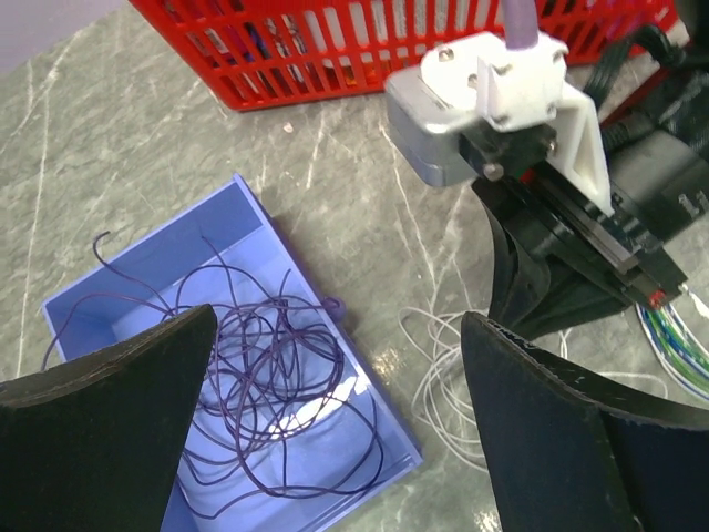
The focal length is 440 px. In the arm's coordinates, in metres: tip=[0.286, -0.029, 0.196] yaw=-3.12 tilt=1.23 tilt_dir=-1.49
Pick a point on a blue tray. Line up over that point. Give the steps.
Blue tray: at (233, 221)
Where the gripper would land: (387, 377)
Gap right in the picture ≈ -0.116 m
Gap up in the picture ≈ 0.118 m
Picture right, in the arm's axes = (cos(yaw), sin(yaw)) = (cos(-3.12), sin(-3.12)) = (-1.000, -0.022)
Picture up, in the arm's axes = (-sin(yaw), cos(yaw)) = (0.022, -1.000)
Move = gap right × picture right + gap up × picture up = -0.116 × (-1.000, -0.022) + 0.118 × (0.022, -1.000) = (0.119, -0.115) m
New position = tip + move = (0.286, -0.029) + (0.119, -0.115) = (0.405, -0.144) m
Length of the move = √(0.119² + (-0.115)²) = 0.165 m
Lined up before the move (within 0.02 m)? 0.165 ≥ 0.02, so no
